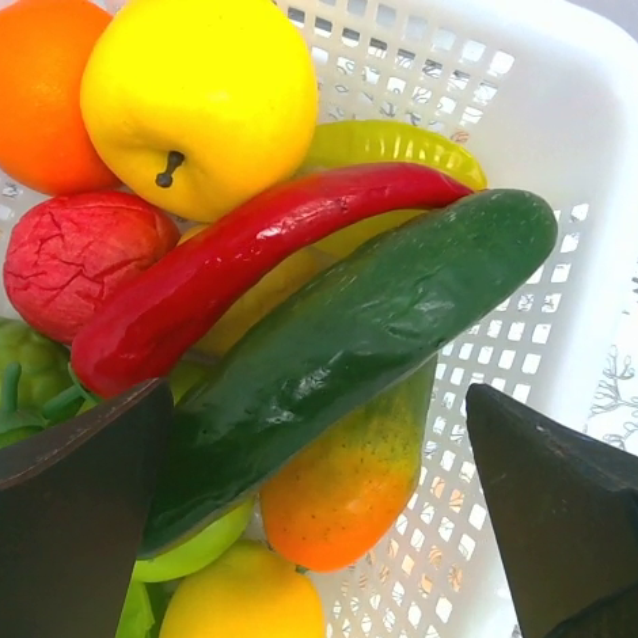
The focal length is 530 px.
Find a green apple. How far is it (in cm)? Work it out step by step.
Pixel: (211, 543)
Opposite edges: (140, 581), (250, 519)
Span in the image = √((250 − 140)² + (581 − 519)²) = 126 px
Actual span ≈ 4.4 cm
Distance = focal length × actual span / span in the image = 530 × 4.4 / 126 = 18.5 cm
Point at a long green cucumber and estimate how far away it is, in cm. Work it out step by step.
Pixel: (361, 326)
Opposite edges: (159, 479), (533, 196)
Span in the image = √((533 − 159)² + (479 − 196)²) = 469 px
Actual span ≈ 13.9 cm
Distance = focal length × actual span / span in the image = 530 × 13.9 / 469 = 15.7 cm
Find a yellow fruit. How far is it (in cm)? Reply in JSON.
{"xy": [198, 98], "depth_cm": 15.6}
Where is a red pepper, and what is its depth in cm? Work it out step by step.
Pixel: (162, 311)
Opposite edges: (73, 367), (414, 163)
Span in the image = √((414 − 73)² + (367 − 163)²) = 397 px
Actual span ≈ 13.0 cm
Distance = focal length × actual span / span in the image = 530 × 13.0 / 397 = 17.4 cm
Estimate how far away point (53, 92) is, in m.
0.18
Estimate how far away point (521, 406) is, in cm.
12.1
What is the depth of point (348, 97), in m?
0.21
